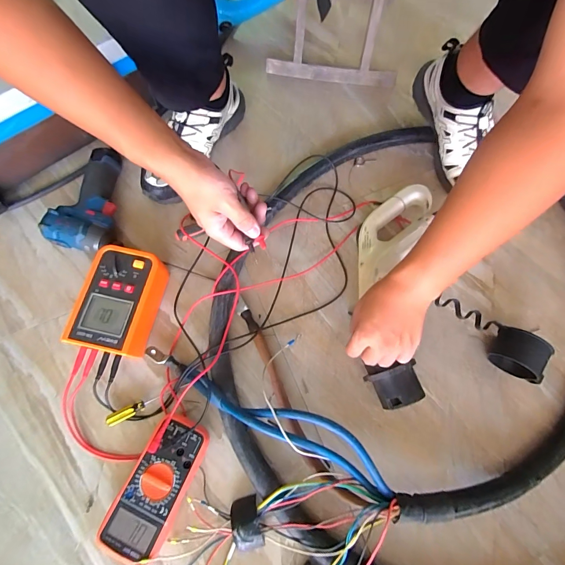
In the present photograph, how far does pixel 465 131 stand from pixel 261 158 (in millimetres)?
362

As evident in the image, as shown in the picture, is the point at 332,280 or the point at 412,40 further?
the point at 412,40

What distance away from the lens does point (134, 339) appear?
1.570 feet

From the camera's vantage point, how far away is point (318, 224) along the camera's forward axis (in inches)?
23.53

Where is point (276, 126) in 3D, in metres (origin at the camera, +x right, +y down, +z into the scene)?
(-0.012, -0.324, 0.673)

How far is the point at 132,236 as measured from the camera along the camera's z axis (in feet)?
1.89

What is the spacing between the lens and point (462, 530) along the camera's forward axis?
0.47 m

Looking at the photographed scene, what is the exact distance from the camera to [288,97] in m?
0.69

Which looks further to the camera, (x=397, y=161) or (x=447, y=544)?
(x=397, y=161)

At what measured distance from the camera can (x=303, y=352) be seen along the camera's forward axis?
0.53 m

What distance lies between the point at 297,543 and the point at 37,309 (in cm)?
54.5

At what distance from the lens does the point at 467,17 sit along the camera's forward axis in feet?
2.87

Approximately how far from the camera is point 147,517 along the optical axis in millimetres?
426

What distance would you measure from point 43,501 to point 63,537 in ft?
0.19

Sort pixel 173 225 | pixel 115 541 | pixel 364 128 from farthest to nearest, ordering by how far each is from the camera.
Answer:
pixel 364 128, pixel 173 225, pixel 115 541

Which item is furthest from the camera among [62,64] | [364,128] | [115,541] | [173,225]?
[364,128]

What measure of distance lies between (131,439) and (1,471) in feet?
0.62

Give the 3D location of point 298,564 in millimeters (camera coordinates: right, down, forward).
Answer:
(22, 390, 450)

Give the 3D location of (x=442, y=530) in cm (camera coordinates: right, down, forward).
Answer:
(23.3, 36.1, 47.2)

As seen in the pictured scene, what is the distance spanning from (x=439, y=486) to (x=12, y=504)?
2.001ft

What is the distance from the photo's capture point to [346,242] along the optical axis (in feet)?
1.93

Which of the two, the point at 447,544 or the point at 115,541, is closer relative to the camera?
the point at 115,541

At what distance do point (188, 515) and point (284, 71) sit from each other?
829 mm
